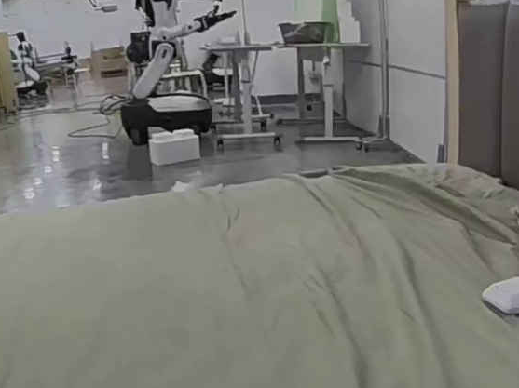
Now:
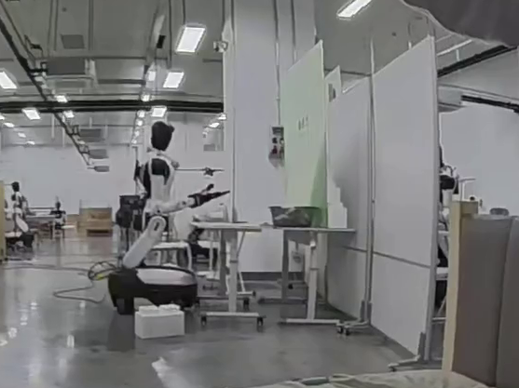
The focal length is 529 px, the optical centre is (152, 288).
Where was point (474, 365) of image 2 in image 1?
[479, 158]
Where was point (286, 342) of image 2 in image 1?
[304, 160]
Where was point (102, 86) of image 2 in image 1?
out of view
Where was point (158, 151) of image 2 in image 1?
out of view
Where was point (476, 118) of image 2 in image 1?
out of view
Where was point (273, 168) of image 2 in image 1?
out of view
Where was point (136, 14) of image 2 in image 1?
out of view
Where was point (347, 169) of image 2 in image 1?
out of view
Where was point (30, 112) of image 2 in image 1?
out of view
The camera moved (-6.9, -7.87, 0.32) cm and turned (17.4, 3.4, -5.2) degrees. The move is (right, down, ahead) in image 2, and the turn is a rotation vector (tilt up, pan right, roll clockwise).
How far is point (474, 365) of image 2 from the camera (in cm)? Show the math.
Match in image 1: (479, 158)
Lens distortion: too large to triangulate
Estimated depth ≈ 96.3 cm
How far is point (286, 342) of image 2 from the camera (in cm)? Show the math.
Match in image 1: (304, 160)
Lens distortion: too large to triangulate
Estimated depth ≈ 334.1 cm
